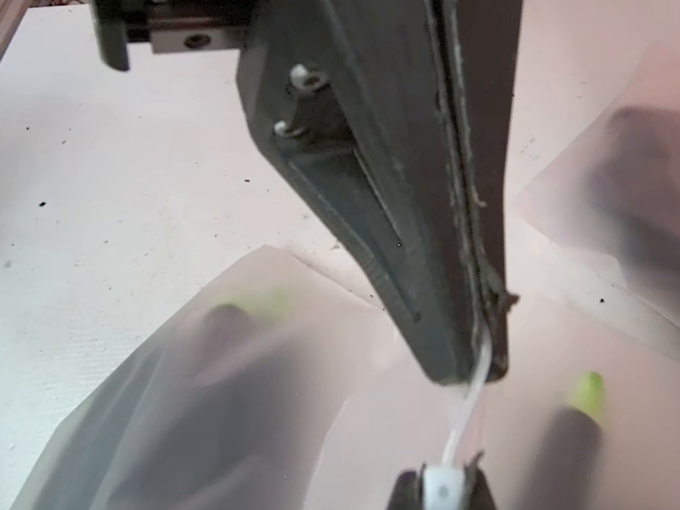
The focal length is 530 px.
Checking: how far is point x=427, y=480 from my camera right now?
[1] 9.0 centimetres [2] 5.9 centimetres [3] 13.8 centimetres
1
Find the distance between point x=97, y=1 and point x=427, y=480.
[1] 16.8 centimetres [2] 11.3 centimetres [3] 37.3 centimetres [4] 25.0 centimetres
2
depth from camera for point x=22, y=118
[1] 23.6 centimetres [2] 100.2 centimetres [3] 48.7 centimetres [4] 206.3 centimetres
3
